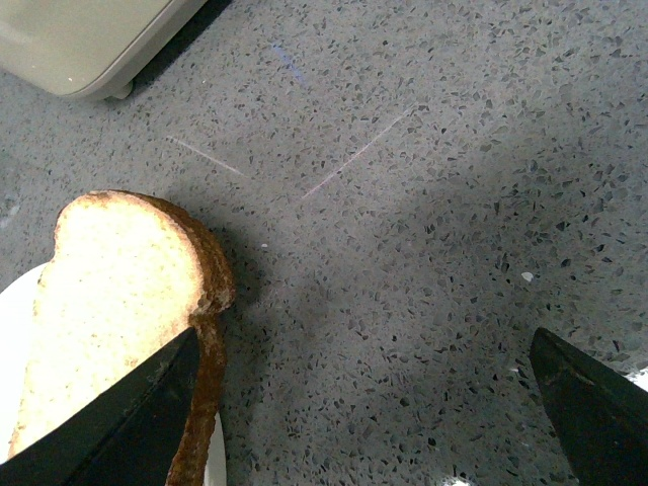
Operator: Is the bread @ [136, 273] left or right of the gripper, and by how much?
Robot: Left by 2.9 inches
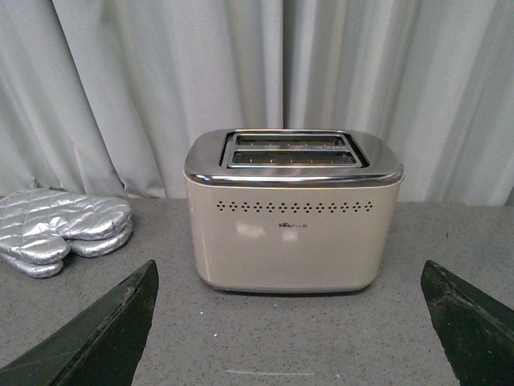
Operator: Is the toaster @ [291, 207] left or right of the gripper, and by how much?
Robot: Right by 1.1 inches
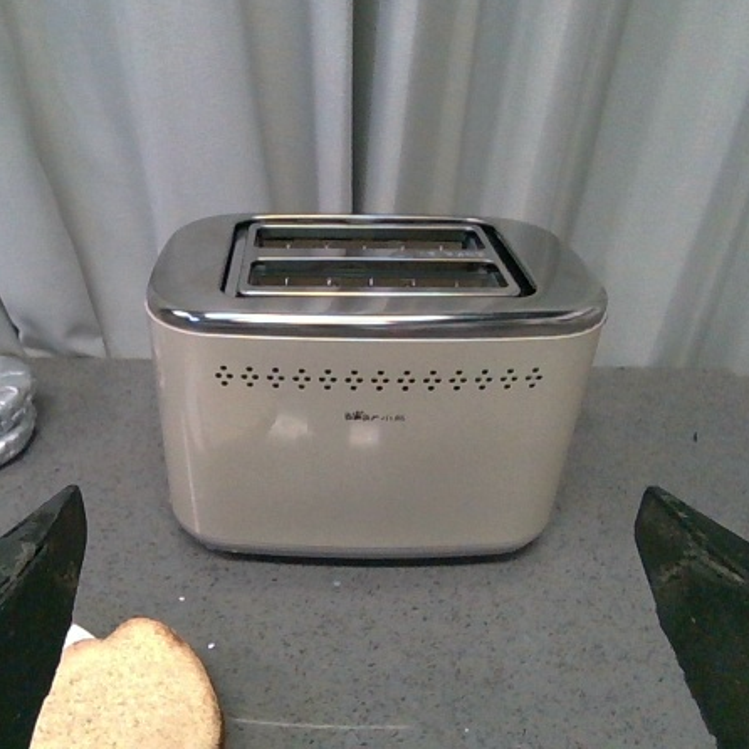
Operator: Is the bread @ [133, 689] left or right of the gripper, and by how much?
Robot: Left by 3.4 inches
